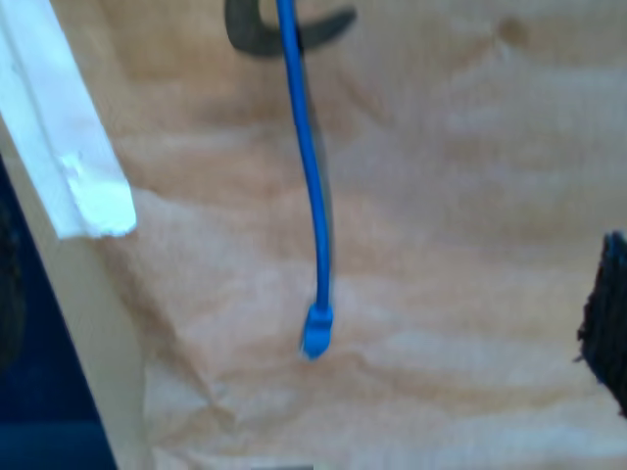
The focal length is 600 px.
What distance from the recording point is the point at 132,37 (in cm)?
25.4

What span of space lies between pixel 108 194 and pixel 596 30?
23.3cm

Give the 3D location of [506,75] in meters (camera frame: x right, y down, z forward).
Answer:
(0.079, -0.067, 0.256)

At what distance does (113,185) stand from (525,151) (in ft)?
0.645

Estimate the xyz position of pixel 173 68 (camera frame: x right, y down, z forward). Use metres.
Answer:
(-0.064, -0.072, 0.260)

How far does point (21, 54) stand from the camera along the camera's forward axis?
0.263m

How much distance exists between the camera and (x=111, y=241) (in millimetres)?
310

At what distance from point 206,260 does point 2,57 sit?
129 mm

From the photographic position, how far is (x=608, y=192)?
0.890 feet

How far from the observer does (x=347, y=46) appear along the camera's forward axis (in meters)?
0.251

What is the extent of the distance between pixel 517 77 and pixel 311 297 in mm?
143

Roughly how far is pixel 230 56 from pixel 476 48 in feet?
0.340

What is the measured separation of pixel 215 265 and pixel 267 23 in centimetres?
12.3

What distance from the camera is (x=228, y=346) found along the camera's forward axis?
32.1cm

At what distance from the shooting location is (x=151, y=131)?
27.7 centimetres

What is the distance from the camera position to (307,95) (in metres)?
0.263

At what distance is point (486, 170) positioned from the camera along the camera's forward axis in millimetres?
274

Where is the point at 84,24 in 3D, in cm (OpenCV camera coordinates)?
(-10.0, -8.8, 25.5)
